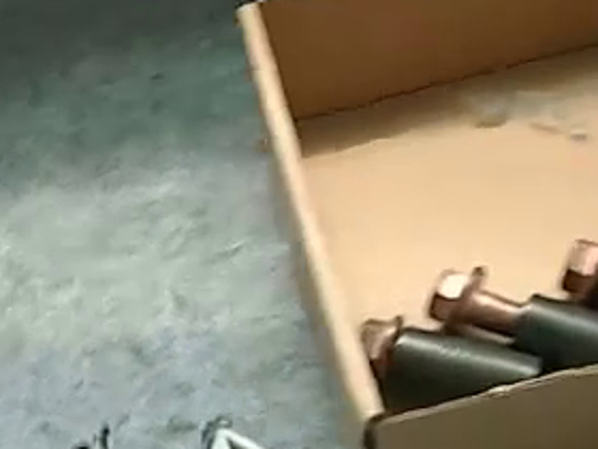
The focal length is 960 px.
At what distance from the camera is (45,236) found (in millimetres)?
320

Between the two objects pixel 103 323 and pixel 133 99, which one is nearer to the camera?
pixel 103 323

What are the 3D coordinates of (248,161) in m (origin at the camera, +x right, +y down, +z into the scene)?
(-0.017, -0.021, 0.329)

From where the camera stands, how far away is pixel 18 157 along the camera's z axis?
348 mm

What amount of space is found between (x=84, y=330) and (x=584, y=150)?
0.526 feet

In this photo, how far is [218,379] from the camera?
10.72 inches

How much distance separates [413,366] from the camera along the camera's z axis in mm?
246

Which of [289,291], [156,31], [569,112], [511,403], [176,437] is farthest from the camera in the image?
[156,31]

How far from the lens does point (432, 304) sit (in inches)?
10.27

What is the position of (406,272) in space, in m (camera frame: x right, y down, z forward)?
(0.031, 0.014, 0.286)

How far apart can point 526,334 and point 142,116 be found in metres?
0.17

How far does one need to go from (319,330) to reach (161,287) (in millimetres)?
59

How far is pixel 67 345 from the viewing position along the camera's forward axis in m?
0.29

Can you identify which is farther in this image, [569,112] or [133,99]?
[133,99]

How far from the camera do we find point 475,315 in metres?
0.26

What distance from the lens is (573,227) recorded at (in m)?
0.29

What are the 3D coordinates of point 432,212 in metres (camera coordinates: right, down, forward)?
(0.040, -0.003, 0.299)

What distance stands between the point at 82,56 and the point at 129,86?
1.22 inches

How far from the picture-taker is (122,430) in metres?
0.27

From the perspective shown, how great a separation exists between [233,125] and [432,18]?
7.5 cm

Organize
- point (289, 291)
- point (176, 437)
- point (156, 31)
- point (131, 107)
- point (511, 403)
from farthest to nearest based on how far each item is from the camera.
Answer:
point (156, 31) → point (131, 107) → point (289, 291) → point (176, 437) → point (511, 403)

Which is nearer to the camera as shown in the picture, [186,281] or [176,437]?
[176,437]

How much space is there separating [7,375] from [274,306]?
0.275ft
